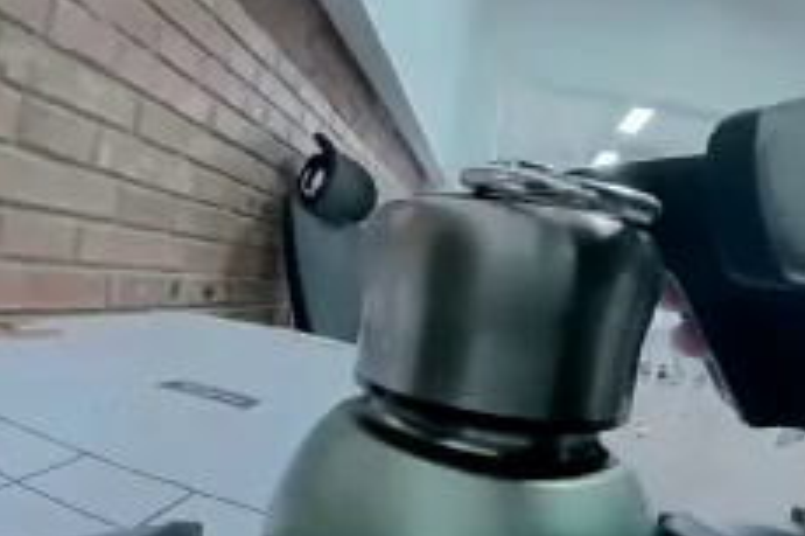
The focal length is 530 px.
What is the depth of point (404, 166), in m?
2.45
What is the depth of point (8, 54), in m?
0.43
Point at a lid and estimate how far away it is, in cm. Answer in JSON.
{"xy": [505, 296], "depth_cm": 8.0}
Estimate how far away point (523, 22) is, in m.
3.07
